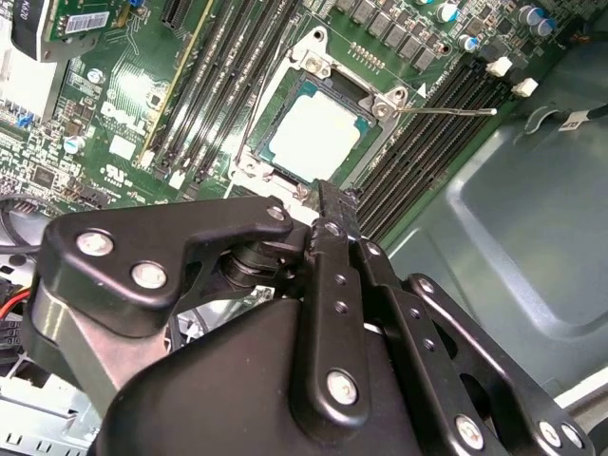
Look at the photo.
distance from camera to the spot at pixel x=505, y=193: 0.205 m
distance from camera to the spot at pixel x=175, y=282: 0.070 m
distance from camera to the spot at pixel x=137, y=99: 0.213 m
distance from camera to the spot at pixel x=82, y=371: 0.065 m
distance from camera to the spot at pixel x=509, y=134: 0.222 m
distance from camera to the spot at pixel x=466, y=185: 0.236 m
